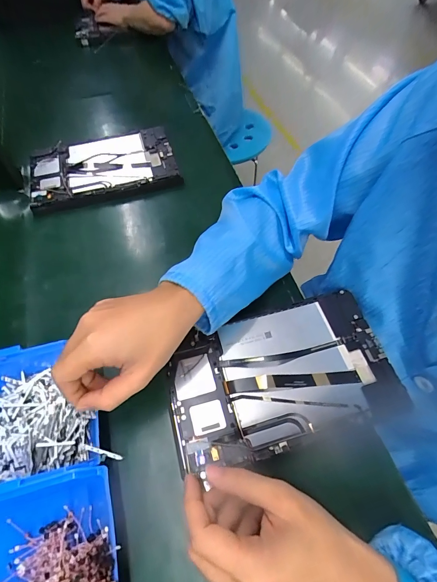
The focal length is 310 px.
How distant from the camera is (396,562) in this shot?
0.813ft

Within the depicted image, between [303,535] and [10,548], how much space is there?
255 millimetres

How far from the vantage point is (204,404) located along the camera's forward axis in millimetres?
327

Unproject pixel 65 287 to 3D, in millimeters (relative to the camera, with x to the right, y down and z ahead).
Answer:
(-223, -5, 456)

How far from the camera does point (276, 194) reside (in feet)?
1.25

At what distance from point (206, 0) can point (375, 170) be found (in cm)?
65.7

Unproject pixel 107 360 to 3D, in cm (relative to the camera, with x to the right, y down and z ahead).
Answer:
(-9.1, 5.7, 25.9)

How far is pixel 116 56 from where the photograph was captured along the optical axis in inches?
33.25

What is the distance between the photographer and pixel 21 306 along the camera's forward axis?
42.9cm

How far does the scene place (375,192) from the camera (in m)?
0.31

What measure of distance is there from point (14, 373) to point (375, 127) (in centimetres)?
45.4

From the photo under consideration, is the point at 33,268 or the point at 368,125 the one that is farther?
the point at 33,268

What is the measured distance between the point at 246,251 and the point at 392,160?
0.530 feet

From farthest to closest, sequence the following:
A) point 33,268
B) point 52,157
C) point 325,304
point 52,157 > point 33,268 > point 325,304

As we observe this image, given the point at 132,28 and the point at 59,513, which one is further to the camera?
the point at 132,28

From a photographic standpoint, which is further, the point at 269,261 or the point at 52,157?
the point at 52,157

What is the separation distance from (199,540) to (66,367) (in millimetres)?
160

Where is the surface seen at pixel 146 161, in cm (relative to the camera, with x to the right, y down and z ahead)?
(-12.3, -22.1, 53.4)

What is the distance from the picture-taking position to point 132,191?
50.5cm

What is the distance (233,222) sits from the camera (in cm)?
37.2

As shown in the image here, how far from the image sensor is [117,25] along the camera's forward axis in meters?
0.78

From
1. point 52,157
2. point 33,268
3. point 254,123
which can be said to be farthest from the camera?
point 254,123

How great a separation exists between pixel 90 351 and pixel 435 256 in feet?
1.07
